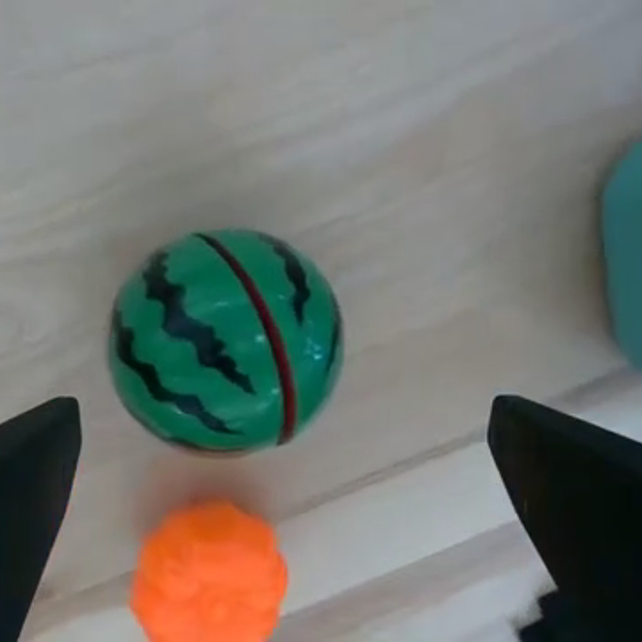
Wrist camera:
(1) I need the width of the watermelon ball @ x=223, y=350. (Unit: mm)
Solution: I'd put it at 57 mm.
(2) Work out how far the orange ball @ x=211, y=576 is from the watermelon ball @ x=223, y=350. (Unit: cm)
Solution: Just about 8.2 cm.
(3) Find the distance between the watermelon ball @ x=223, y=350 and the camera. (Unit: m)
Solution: Close to 0.130 m.
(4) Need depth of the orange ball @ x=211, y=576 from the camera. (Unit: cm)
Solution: Estimated at 17.3 cm.
